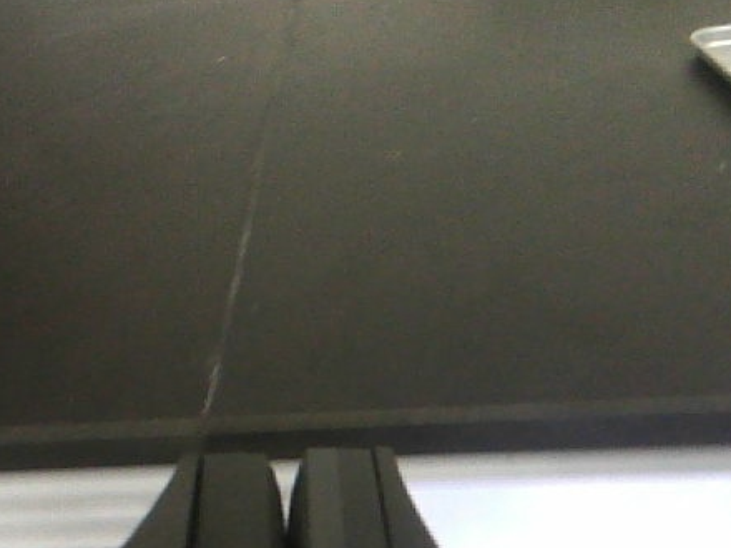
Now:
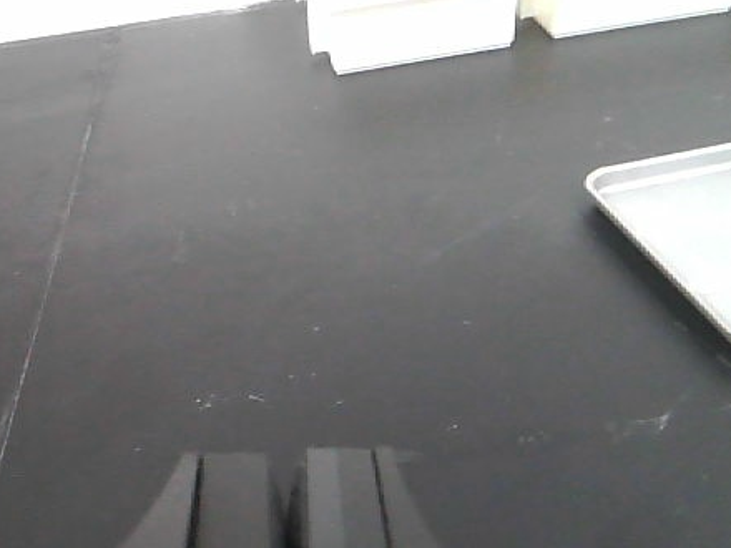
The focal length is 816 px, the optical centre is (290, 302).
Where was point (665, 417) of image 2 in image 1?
[722, 165]
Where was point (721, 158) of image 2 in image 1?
out of view
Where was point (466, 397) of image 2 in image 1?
[580, 154]
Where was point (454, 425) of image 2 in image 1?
[569, 167]
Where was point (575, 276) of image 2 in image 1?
[673, 95]
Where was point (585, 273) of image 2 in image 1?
[681, 93]
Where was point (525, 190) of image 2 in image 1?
[644, 46]
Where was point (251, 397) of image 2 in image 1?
[426, 152]
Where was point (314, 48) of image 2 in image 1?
out of view
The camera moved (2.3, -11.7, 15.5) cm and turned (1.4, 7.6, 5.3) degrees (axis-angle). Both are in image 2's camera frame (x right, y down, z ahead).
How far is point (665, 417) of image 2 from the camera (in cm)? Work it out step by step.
In image 1: (722, 165)
Lens distortion: small
With the camera's turn undone = (722, 165) rotated by (-1.4, -7.6, -5.3) degrees = (578, 161)
Shift in y = 161 − 417 = -256 px
Pixels from centre = 161 − 302 = -141 px
Depth = (focal length × move down − pixels from centre × move ahead) ÷ shift = (816 × (-11.7) − (-141) × 15.5) ÷ (-256) = (-9547.2 − (-2185.5)) ÷ (-256) = -7361.7 ÷ (-256) = 28.8 cm
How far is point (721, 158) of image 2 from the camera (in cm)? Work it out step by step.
In image 1: out of view, so can't triangulate
Depth ≈ 41.3 cm
